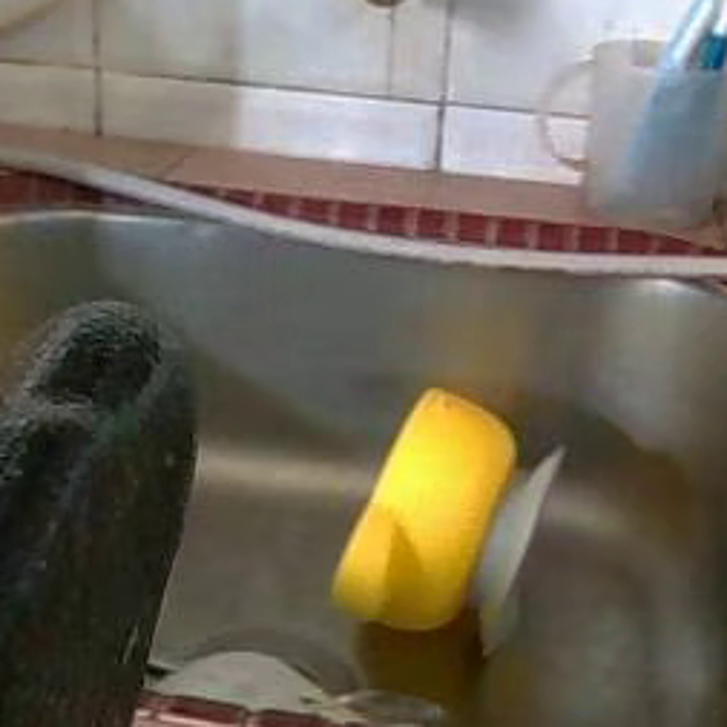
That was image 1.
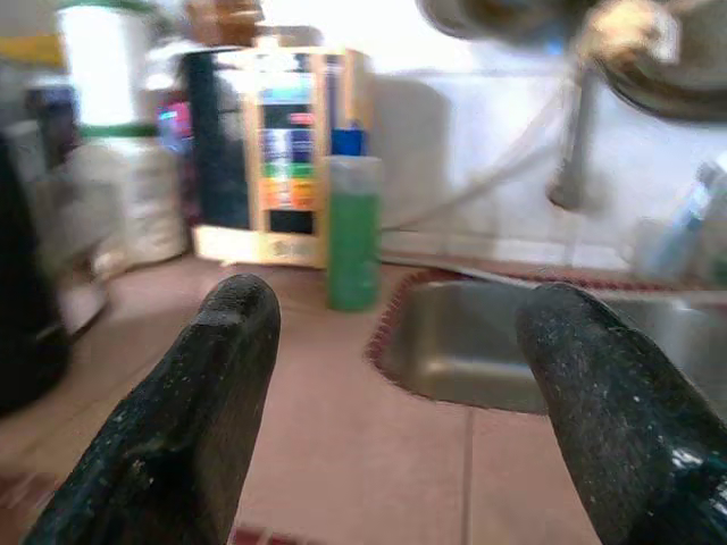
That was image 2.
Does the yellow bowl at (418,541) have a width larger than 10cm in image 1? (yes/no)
No.
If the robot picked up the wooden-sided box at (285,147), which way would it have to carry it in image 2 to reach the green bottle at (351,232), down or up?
Down.
